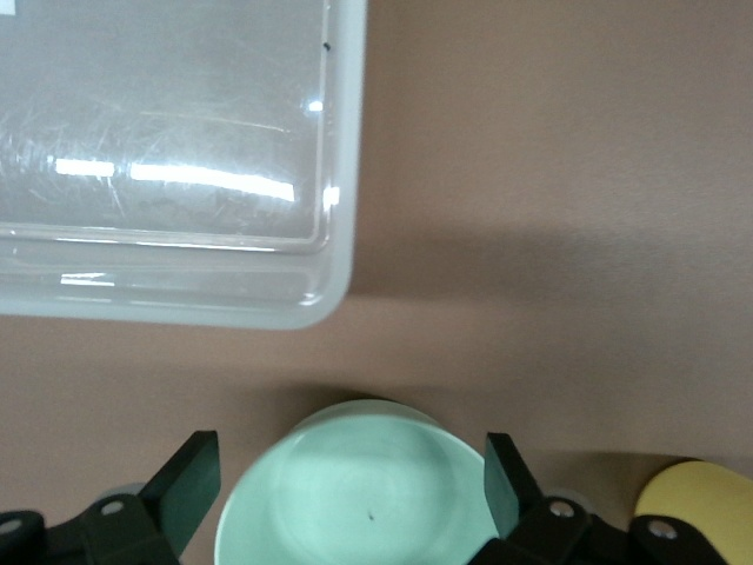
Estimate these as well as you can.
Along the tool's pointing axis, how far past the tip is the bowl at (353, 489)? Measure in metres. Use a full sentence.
Ignoring sideways offset, the bowl at (353, 489) is ahead of the fingertips along the gripper's pointing direction by 0.047 m.
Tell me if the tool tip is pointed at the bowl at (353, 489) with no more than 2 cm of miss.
no
